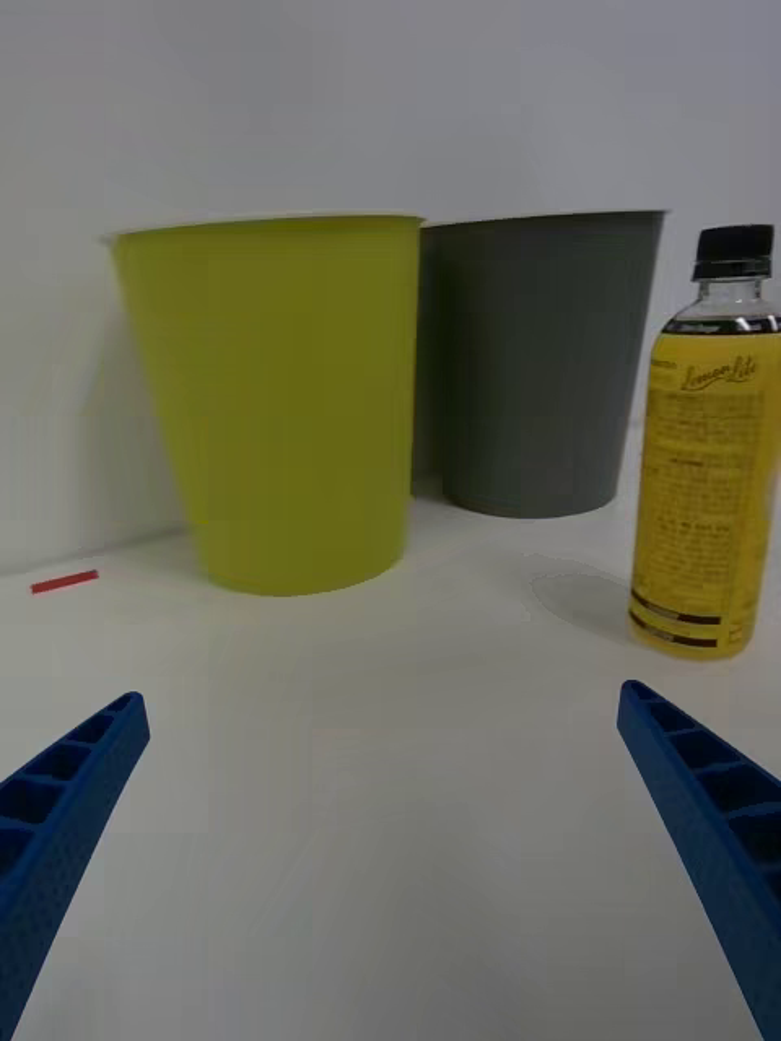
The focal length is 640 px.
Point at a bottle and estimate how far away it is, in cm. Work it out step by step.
Position in the image: (711, 417)
Opposite edges: (692, 656), (729, 226)
Apparent span = sqrt((729 - 692)^2 + (656 - 226)^2) = 432 px
Real span ≈ 20.5 cm
Distance from the camera = focal length * real span / apparent span = 640 * 20.5 / 432 = 30.4 cm
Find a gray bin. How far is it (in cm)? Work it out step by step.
Position in the image: (537, 352)
Opposite edges: (531, 517), (543, 216)
Apparent span = sqrt((543 - 531)^2 + (517 - 216)^2) = 301 px
Real span ≈ 22.7 cm
Distance from the camera = focal length * real span / apparent span = 640 * 22.7 / 301 = 48.3 cm
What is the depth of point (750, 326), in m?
0.274
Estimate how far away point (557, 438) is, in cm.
50.5
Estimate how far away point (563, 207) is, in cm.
63.1
